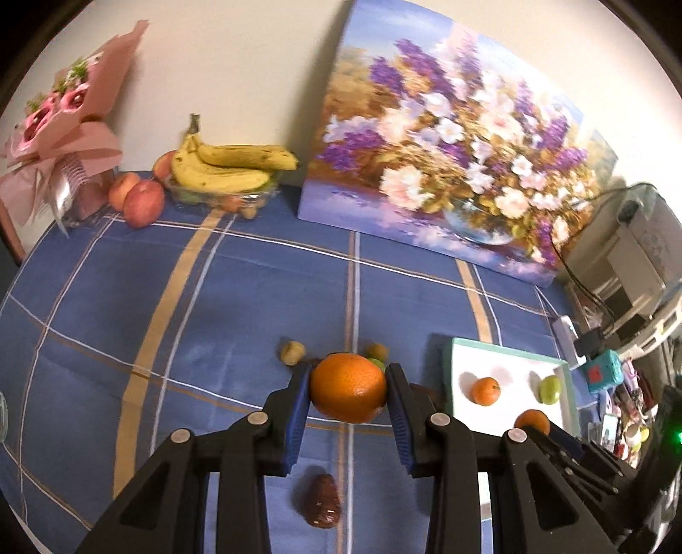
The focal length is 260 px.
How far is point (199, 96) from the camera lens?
28.6 cm

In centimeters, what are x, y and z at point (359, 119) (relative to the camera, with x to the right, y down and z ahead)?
(2.0, -24.5, 29.6)

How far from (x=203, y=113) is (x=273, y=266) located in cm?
30.7

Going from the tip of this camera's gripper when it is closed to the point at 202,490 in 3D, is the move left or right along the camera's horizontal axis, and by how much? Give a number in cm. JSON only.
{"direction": "left", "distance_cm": 4.1}

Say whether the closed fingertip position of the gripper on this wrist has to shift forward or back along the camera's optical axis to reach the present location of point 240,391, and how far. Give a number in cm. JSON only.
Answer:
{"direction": "forward", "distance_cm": 10.3}

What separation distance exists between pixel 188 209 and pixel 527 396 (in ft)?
2.020

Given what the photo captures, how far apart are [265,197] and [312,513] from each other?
1.367 feet

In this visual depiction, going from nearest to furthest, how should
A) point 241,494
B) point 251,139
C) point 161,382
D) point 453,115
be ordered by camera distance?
1. point 241,494
2. point 161,382
3. point 453,115
4. point 251,139

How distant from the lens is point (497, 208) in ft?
1.237

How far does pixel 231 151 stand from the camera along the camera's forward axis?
32.3 centimetres

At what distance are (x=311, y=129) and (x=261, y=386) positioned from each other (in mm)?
386

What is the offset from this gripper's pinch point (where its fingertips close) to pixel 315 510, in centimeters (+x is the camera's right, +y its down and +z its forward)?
(-2.5, 14.4, 3.7)

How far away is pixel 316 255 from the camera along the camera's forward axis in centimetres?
35.9

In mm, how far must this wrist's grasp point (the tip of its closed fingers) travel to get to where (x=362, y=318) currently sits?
190

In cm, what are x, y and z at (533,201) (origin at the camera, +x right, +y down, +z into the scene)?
(34.1, -17.8, 35.9)

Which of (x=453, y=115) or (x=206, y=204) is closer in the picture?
(x=453, y=115)

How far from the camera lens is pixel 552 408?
12.14 inches

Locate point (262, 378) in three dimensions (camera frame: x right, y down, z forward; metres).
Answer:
(-0.083, 0.080, 0.248)

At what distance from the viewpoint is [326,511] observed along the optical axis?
0.554ft

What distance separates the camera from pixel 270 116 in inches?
13.21

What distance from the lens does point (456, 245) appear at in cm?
43.0

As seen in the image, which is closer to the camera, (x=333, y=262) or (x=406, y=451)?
(x=406, y=451)

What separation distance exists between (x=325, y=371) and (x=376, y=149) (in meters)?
0.333

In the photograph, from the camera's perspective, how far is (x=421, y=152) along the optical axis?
0.325 m

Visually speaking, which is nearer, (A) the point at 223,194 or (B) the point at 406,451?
(B) the point at 406,451

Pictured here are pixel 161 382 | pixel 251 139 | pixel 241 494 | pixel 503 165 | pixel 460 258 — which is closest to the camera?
pixel 241 494

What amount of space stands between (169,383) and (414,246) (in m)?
0.413
